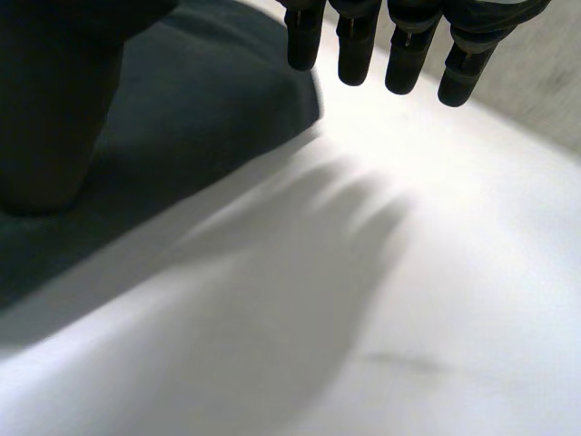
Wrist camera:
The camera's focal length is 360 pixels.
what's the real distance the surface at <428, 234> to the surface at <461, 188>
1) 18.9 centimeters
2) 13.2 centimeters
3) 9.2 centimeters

3)

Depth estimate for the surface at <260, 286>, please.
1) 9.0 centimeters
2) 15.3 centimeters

2)

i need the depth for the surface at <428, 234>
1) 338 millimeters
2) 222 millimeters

2)

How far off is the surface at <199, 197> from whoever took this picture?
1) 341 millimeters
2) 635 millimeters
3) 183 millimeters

3)

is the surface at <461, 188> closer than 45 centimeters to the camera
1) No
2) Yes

2)

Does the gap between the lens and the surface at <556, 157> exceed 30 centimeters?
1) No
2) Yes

2)

